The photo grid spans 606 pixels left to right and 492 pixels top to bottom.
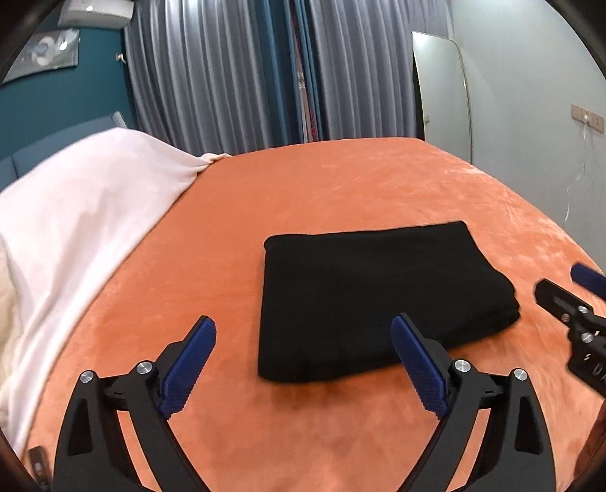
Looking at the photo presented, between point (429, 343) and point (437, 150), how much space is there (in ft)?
3.75

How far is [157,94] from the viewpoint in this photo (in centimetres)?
132.2

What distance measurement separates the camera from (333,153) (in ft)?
3.13

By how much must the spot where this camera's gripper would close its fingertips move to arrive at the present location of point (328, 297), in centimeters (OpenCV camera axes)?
(2.3, 1.2, 11.4)

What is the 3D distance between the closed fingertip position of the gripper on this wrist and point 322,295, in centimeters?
11.9

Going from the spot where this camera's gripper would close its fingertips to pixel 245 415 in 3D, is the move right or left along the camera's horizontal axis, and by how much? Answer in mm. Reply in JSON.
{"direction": "left", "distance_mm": 60}

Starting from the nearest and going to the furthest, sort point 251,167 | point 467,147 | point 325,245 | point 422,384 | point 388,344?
point 422,384, point 388,344, point 325,245, point 251,167, point 467,147

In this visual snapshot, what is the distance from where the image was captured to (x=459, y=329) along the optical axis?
0.18 metres

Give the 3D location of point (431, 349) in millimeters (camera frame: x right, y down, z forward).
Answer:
(51, 39, 81)

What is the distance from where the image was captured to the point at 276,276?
0.927ft

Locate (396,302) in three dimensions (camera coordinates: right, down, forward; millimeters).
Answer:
(90, 50, 222)

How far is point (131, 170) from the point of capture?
567 mm

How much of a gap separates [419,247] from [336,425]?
9.03 inches

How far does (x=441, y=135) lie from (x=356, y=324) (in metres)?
2.28

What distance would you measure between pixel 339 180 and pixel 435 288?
1.639ft

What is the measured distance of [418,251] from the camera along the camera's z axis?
273mm

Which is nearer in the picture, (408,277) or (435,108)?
(408,277)

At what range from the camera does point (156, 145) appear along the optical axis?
75.1 cm

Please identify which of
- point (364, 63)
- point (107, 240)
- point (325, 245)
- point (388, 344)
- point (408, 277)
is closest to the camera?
point (388, 344)

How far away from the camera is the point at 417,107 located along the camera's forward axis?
4.850 feet

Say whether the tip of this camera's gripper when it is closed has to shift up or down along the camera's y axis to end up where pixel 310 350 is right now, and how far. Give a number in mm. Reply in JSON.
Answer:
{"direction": "down", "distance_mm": 53}

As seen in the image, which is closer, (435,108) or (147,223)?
(147,223)

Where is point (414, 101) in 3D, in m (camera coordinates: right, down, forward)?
(0.846, -1.199, 1.432)

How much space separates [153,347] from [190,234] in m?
0.31

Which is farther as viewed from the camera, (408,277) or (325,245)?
(325,245)

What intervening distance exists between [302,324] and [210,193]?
664 mm

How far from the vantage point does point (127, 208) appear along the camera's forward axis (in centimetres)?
52.6
